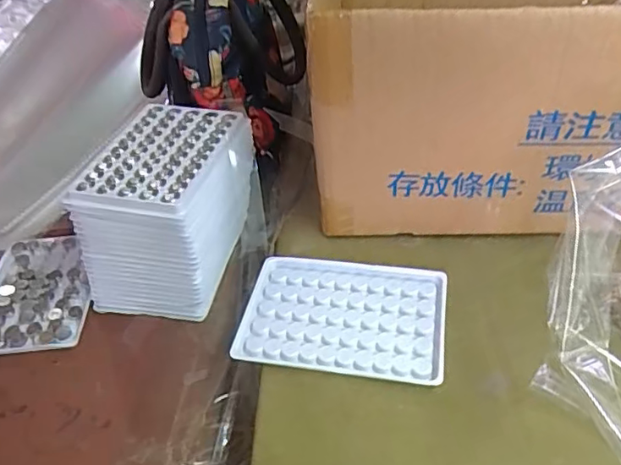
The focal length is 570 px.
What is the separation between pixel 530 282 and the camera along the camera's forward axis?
38.9 centimetres

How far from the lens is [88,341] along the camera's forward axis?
0.438 meters

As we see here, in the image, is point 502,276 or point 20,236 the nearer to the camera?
point 502,276

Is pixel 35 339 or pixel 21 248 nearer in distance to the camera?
pixel 35 339

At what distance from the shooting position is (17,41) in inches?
28.02

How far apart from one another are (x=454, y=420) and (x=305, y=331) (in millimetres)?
106

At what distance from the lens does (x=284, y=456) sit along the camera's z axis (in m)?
0.308

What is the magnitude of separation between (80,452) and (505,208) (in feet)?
1.077

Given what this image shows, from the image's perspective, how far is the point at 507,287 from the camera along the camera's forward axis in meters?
0.389

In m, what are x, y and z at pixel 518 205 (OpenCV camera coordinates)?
(0.146, -0.019, 0.398)

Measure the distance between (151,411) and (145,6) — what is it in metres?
0.526

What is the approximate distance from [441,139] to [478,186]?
4.7 cm

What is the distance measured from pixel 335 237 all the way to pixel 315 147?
7.9 centimetres

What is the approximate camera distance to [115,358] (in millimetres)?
424

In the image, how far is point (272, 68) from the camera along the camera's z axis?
0.533 metres

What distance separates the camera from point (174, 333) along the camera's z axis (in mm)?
437

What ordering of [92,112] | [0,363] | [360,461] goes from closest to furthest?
[360,461], [0,363], [92,112]

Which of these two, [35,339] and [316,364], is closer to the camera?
[316,364]

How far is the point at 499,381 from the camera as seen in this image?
0.332m

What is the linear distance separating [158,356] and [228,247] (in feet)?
0.325

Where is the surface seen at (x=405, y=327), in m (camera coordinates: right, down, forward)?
(0.061, 0.061, 0.363)

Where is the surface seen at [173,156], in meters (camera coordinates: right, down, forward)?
(-0.098, -0.054, 0.407)

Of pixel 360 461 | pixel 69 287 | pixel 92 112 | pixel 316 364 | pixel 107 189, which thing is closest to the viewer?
pixel 360 461
